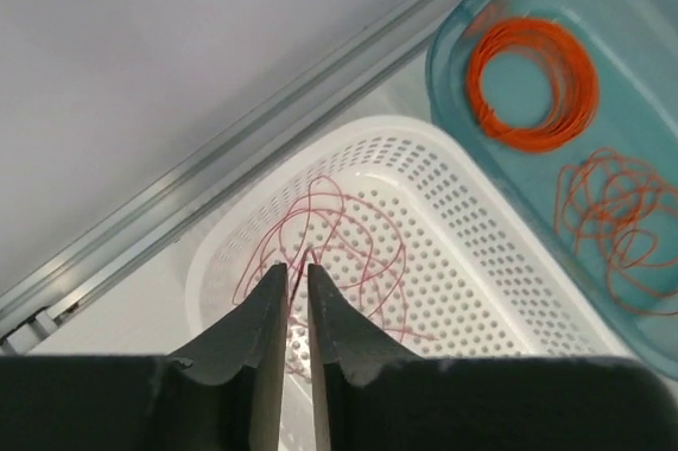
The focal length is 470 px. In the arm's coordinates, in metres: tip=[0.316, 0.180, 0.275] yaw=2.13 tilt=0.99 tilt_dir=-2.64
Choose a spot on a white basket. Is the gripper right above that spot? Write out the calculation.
White basket: at (477, 232)
Spot straight below the gripper: (262, 272)
Gap right in the picture ≈ 0.178 m
Gap up in the picture ≈ 0.034 m
Picture right, in the arm's axes = (cos(yaw), sin(yaw)) = (cos(2.13), sin(2.13)) = (-0.531, 0.848)
Picture up, in the arm's axes = (-sin(yaw), cos(yaw)) = (-0.848, -0.531)
Move = gap right × picture right + gap up × picture up = 0.178 × (-0.531, 0.848) + 0.034 × (-0.848, -0.531) = (-0.123, 0.133) m
Goal = tip + move = (0.316, 0.180) + (-0.123, 0.133) = (0.193, 0.313) m
Distance to move = √((-0.123)² + 0.133²) = 0.181 m
Lined up (within 0.02 m)? 0.181 ≥ 0.02, so no
